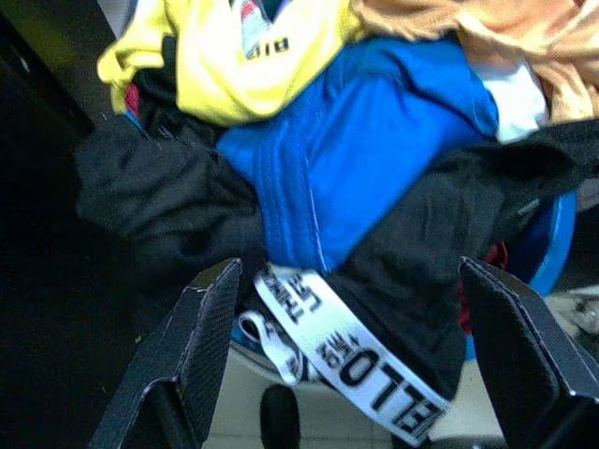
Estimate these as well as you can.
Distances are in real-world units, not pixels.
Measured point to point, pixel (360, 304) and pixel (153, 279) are 4 in apart.
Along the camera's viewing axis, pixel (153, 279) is 8 in out.
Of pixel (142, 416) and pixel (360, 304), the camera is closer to pixel (142, 416).
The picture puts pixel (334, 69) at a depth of 9 in.
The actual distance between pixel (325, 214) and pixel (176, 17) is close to 6 in.
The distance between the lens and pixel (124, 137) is 9 in.
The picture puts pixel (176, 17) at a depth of 9 in.
